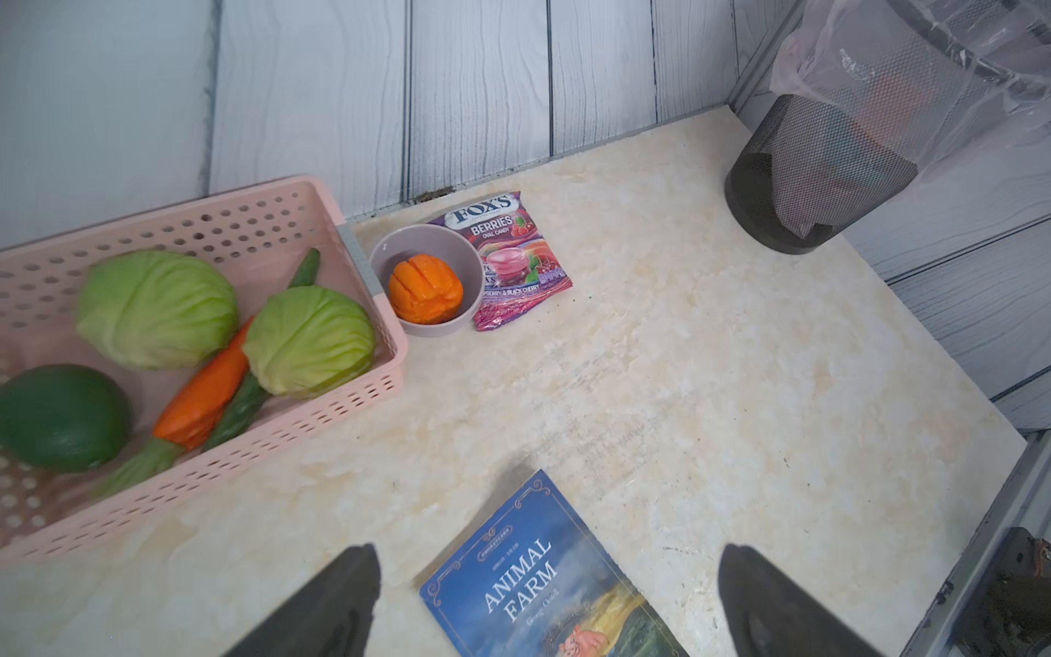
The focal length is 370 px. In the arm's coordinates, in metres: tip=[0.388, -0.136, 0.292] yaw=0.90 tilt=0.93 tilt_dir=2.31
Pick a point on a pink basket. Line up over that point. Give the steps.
Pink basket: at (364, 393)
Spot straight below the gripper: (470, 527)
Offset right in the image: about -0.103 m
Offset up in the image: about 0.101 m
Image right, in the arm's axes = (cos(yaw), sin(yaw)) = (cos(0.90), sin(0.90)) = (0.622, 0.783)
Image up, in the arm's axes = (-sin(yaw), cos(yaw)) = (-0.783, 0.622)
Move = offset right * image right + offset up * image up = -0.103 * (0.622, 0.783) + 0.101 * (-0.783, 0.622) = (-0.143, -0.018) m
Goal = tip + move = (0.388, -0.136) + (-0.143, -0.018) = (0.245, -0.154) m
Distance to move = sqrt((-0.143)^2 + (-0.018)^2) = 0.144 m
Already lined up (within 0.02 m)? 0.144 >= 0.02, so no
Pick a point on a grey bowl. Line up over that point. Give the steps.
Grey bowl: at (449, 238)
Spot straight below the gripper: (470, 527)
Offset right in the image: about -0.043 m
Offset up in the image: about 0.261 m
Image right, in the arm's axes = (cos(yaw), sin(yaw)) = (cos(0.90), sin(0.90)) = (0.622, 0.783)
Image up, in the arm's axes = (-sin(yaw), cos(yaw)) = (-0.783, 0.622)
Move = offset right * image right + offset up * image up = -0.043 * (0.622, 0.783) + 0.261 * (-0.783, 0.622) = (-0.231, 0.129) m
Goal = tip + move = (0.388, -0.136) + (-0.231, 0.129) = (0.157, -0.007) m
Distance to move = sqrt((-0.231)^2 + 0.129^2) = 0.265 m
Already lined up (within 0.02 m)? 0.265 >= 0.02, so no
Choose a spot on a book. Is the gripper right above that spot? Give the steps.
Book: at (545, 591)
Spot straight below the gripper: (470, 527)
Offset right in the image: about 0.068 m
Offset up in the image: about -0.048 m
Image right, in the arm's axes = (cos(yaw), sin(yaw)) = (cos(0.90), sin(0.90)) = (0.622, 0.783)
Image up, in the arm's axes = (-sin(yaw), cos(yaw)) = (-0.783, 0.622)
Move = offset right * image right + offset up * image up = 0.068 * (0.622, 0.783) + (-0.048) * (-0.783, 0.622) = (0.080, 0.023) m
Goal = tip + move = (0.388, -0.136) + (0.080, 0.023) = (0.468, -0.113) m
Distance to move = sqrt(0.080^2 + 0.023^2) = 0.083 m
Lined up (within 0.02 m)? 0.083 >= 0.02, so no
